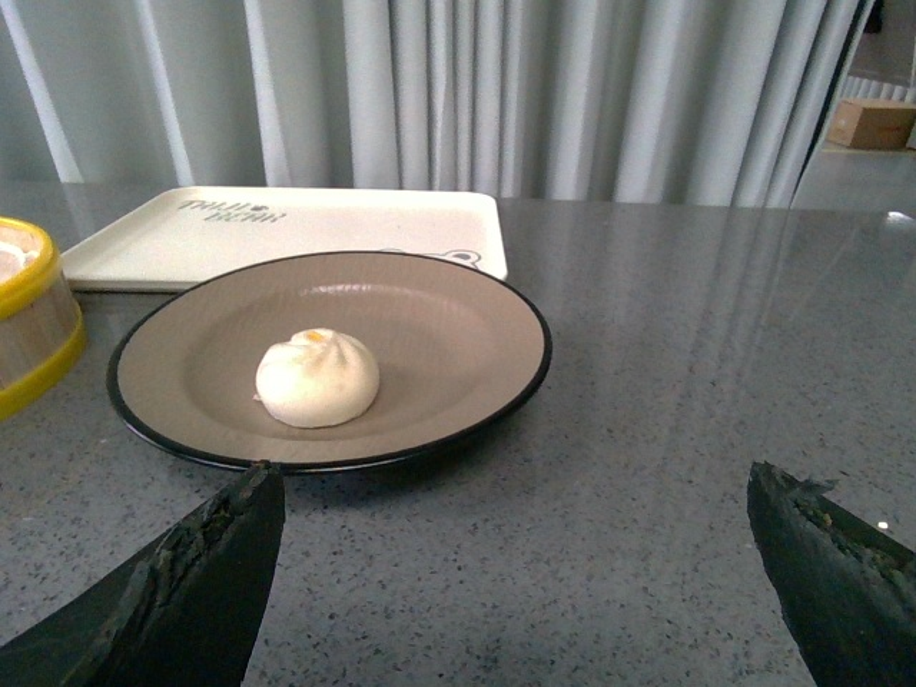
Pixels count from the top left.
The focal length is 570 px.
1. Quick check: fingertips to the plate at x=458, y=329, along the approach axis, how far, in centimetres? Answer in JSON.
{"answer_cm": 23.0}
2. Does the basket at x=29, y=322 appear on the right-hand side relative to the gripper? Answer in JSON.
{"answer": false}
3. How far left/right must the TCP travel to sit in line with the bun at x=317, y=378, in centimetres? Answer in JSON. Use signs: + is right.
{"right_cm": -7.3}
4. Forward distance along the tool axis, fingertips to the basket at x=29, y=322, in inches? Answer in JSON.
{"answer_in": 8.3}
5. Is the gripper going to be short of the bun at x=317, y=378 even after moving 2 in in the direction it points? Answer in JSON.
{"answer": true}
